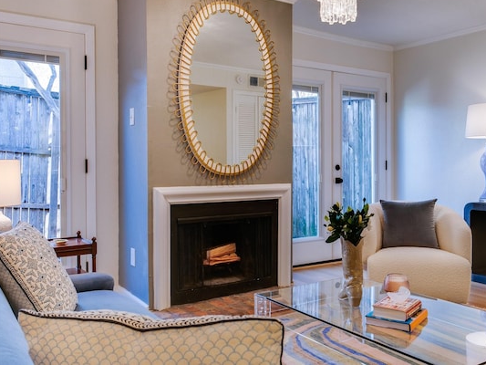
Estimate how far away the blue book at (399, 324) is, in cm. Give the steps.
Edge pixels: (365, 321), (427, 318)
Actual size ≈ 27.1 cm
Size in the image = sqrt((427 - 365)^2 + (321 - 318)^2) = 62 px
Focal length ≈ 490 px
Distance from the camera = focal length * actual size / size in the image = 490 * 27.1 / 62 = 214.2 cm
